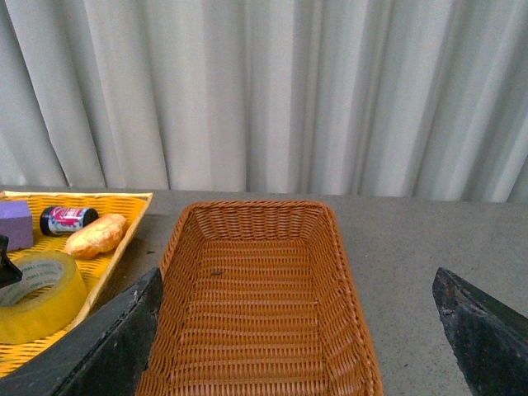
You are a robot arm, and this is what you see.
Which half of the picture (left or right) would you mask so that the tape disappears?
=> left
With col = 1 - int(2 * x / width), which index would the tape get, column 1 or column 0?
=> column 1
